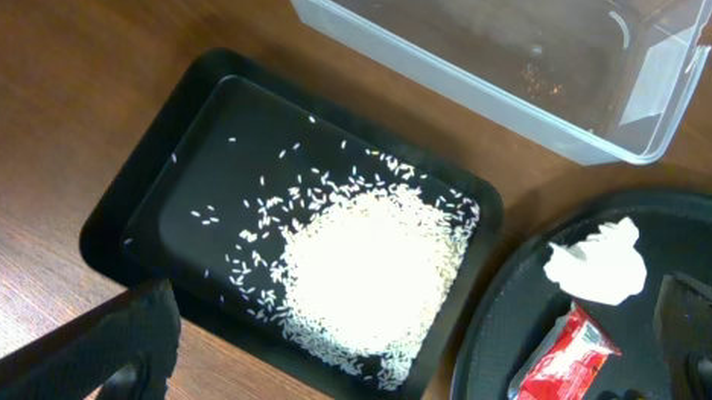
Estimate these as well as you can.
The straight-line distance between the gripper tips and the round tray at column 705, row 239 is 42.4 cm.
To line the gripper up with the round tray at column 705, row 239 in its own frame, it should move 24.9 cm to the right and 20.6 cm down.
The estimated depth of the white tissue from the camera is 37.9 cm.
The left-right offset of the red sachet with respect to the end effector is 10.8 cm to the right.
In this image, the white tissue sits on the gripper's right.
